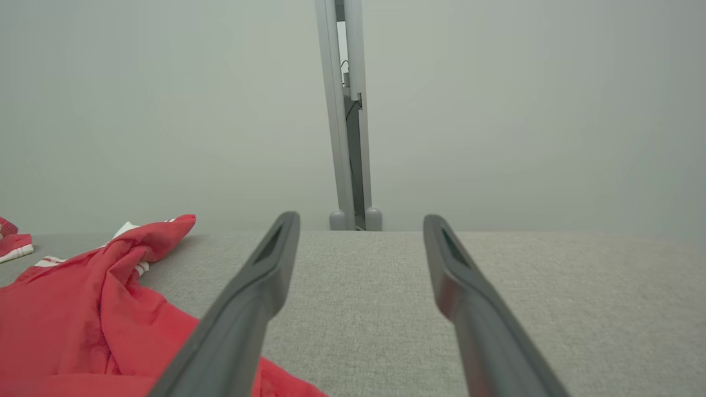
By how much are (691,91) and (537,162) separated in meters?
0.298

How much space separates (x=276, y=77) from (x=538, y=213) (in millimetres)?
626

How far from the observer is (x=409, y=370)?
0.648ft

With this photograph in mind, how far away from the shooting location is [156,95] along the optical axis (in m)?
0.698

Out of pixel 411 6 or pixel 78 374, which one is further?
pixel 411 6

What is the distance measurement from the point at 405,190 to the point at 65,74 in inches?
30.75

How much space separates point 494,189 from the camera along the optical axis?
676 mm

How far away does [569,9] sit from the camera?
1.802ft

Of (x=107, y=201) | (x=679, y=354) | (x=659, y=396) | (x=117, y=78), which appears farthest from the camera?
(x=107, y=201)

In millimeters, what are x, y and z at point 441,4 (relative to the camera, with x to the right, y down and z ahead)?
(158, -344, 580)

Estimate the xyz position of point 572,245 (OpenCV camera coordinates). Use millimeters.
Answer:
(242, 51, 329)

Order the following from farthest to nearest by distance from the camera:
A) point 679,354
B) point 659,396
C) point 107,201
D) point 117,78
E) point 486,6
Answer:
point 107,201, point 117,78, point 486,6, point 679,354, point 659,396

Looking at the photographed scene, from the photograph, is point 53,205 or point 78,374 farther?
point 53,205

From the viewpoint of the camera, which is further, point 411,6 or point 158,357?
point 411,6

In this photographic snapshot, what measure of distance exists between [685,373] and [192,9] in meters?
0.836

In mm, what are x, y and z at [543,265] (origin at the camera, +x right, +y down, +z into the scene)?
(189, 66, 296)

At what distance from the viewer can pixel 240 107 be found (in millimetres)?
685

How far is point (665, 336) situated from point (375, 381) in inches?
8.45

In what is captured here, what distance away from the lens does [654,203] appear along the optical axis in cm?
63.2

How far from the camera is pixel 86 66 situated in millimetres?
693

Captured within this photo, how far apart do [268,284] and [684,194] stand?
0.905 meters

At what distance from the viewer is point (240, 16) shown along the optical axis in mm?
626

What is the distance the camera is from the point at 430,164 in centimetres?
68.1
